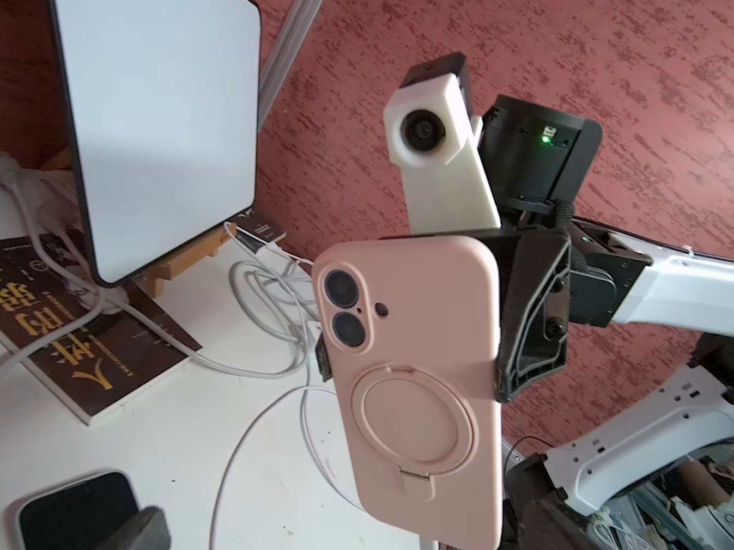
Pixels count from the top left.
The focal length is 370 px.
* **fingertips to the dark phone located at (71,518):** 273 mm
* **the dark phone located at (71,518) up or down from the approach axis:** down
